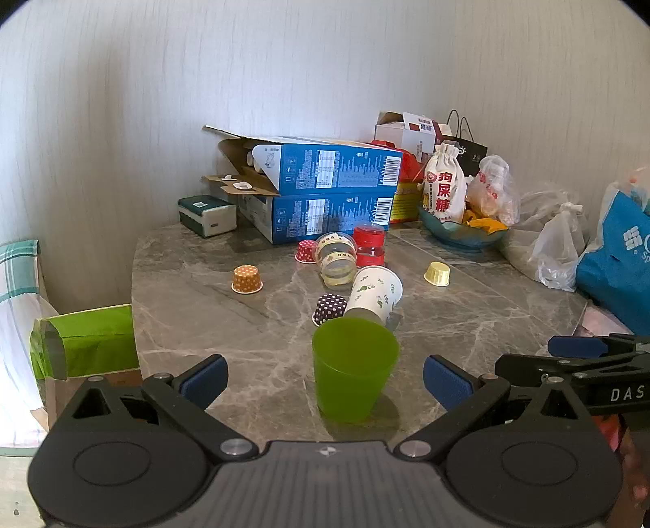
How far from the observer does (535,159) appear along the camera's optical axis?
810 millimetres

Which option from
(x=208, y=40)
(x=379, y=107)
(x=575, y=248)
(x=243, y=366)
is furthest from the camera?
(x=379, y=107)

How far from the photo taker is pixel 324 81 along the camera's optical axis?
29.15 inches

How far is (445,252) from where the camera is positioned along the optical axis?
680mm

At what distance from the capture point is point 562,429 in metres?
0.053

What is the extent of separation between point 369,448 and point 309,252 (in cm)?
51.3

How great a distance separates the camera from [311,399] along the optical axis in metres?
0.303

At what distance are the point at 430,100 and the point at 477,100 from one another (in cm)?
20.1

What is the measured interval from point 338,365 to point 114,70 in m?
0.787

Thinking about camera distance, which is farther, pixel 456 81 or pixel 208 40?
pixel 456 81

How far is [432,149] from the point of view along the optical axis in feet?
3.028

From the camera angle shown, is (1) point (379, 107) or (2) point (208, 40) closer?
(2) point (208, 40)

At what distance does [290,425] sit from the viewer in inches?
10.70

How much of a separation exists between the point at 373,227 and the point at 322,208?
0.137 metres

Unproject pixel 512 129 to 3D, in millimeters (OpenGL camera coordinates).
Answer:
(689, 585, -845)

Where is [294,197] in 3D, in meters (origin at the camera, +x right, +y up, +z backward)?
(-0.061, 0.183, -0.588)

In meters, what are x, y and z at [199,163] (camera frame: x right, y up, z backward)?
(-0.322, 0.321, -0.686)

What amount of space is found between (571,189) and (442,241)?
570 millimetres

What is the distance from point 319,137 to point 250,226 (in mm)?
363

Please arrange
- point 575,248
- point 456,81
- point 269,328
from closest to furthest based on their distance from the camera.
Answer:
1. point 269,328
2. point 575,248
3. point 456,81

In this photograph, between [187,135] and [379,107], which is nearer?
[187,135]

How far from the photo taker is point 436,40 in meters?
0.828

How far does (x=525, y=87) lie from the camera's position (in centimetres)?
72.8
